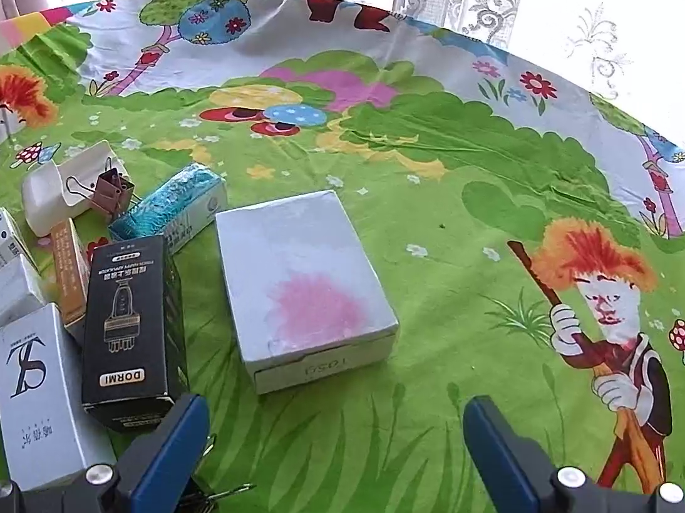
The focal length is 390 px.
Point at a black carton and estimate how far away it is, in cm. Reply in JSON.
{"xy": [134, 378], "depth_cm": 12.8}
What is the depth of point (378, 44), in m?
0.356
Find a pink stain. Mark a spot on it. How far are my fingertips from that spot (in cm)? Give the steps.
Where the fingertips would meet: at (340, 397), depth ≈ 12.9 cm
Pink stain: at (312, 313), depth ≈ 15.7 cm
Forward = object depth − fingertip depth = 15.7 − 12.9 = 2.8 cm
Right of the fingertips ≈ -1.2 cm
Down from the fingertips ≈ -2.7 cm
Distance = √(forward² + right² + down²) = √(2.8² + (-1.2)² + (-2.7)²) = 4.1 cm
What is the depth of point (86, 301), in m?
0.152
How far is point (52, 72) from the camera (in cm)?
30.6
